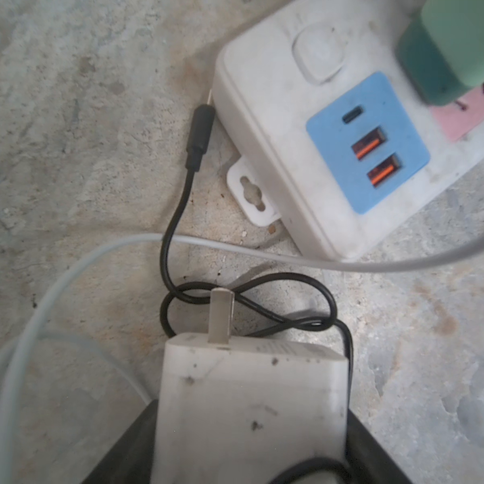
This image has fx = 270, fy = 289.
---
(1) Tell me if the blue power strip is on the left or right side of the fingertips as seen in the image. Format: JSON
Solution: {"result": "right"}
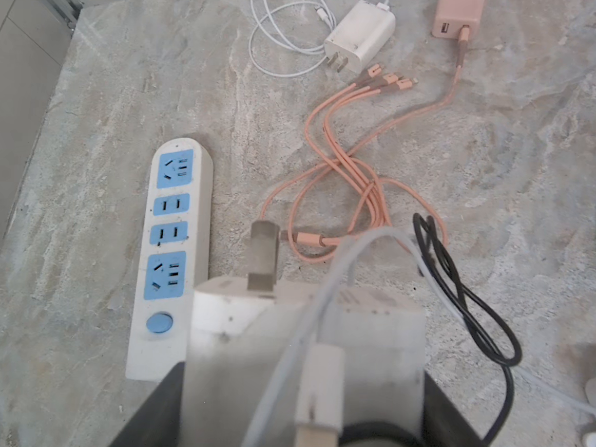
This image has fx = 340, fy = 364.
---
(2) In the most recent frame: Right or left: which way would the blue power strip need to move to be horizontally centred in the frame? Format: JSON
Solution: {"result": "right"}
